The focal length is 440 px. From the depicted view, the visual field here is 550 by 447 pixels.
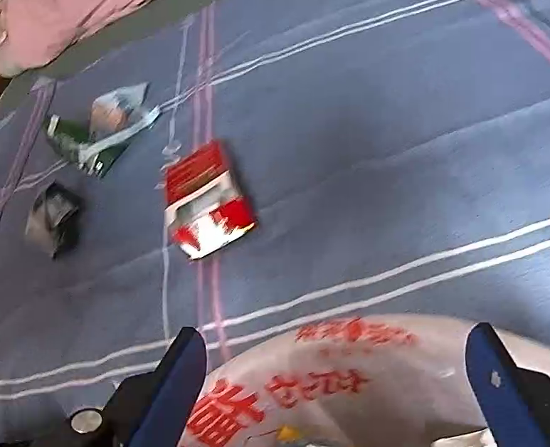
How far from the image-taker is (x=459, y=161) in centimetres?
28.5

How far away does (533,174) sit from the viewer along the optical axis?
0.833ft

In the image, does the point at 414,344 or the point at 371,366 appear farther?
the point at 371,366

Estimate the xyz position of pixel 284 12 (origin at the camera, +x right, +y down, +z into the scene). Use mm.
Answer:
(6, -277, 532)

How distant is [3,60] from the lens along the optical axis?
3.152 ft

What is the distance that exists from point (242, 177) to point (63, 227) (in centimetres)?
18.9

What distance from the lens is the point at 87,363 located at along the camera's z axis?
31.1 centimetres

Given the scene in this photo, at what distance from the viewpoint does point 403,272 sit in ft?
0.84

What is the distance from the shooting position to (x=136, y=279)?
1.119 feet

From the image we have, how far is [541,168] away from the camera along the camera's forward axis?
25.4 cm

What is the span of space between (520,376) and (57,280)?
1.322 ft

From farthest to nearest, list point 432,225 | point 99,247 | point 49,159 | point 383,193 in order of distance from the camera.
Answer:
point 49,159 → point 99,247 → point 383,193 → point 432,225

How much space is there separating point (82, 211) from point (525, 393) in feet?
1.46

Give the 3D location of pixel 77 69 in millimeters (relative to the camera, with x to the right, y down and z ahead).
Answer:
(-392, -292, 754)

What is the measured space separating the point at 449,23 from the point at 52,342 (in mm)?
482

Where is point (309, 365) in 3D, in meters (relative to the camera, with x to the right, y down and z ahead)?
(0.016, 0.071, 0.211)

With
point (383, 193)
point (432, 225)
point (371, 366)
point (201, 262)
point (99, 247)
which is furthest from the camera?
point (99, 247)

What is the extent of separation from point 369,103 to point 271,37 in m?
0.21

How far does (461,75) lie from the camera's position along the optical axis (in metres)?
0.34

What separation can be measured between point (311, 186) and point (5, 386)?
0.33 meters

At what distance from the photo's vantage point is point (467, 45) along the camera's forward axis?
356 mm

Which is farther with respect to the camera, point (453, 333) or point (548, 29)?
point (548, 29)

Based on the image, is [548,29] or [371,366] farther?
[548,29]
